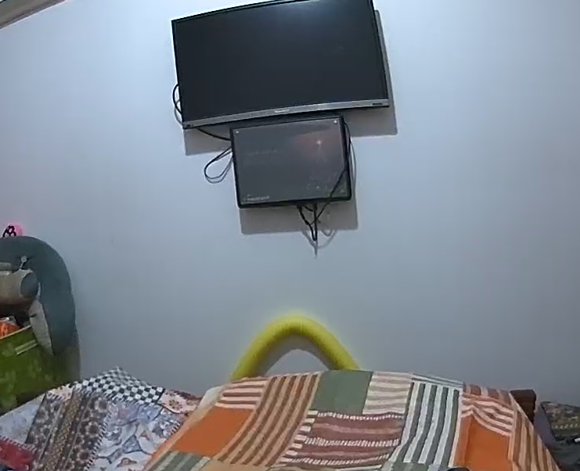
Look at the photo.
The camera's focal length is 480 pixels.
(1) Who is nearer to the camera, the point at x=81, y=280 or the point at x=114, y=410?
Solution: The point at x=114, y=410 sits closer.
(2) If I'm looking through this camera, how far away is the point at x=271, y=387?
Solution: Approximately 3.3 feet.
(3) the point at x=18, y=458 vs the point at x=542, y=96, which is further away
Solution: The point at x=542, y=96 is deeper.
(4) please estimate depth for the point at x=81, y=22
Solution: Looks like 5.9 feet.
(5) Find the distance between the point at x=398, y=357 and the camera.
Solution: It's about 5.6 feet away.
